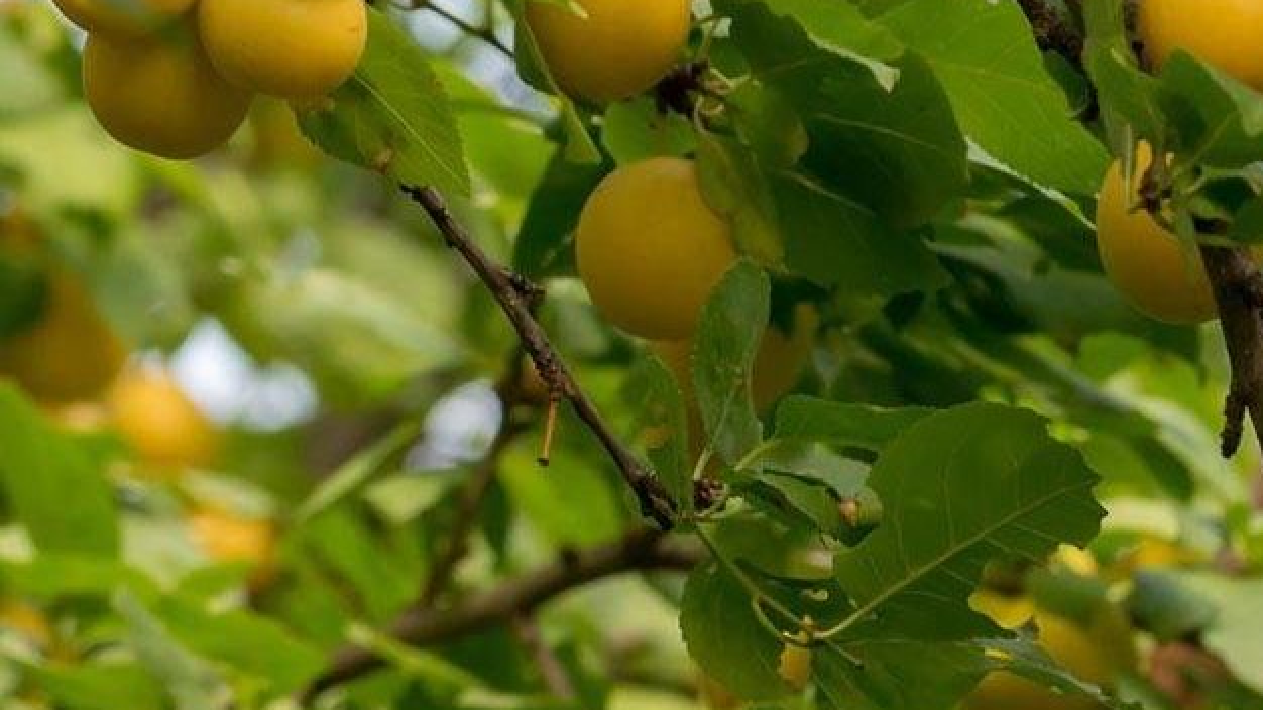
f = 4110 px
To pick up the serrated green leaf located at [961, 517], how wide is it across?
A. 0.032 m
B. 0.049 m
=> A
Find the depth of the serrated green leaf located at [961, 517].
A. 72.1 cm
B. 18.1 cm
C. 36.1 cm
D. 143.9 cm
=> A
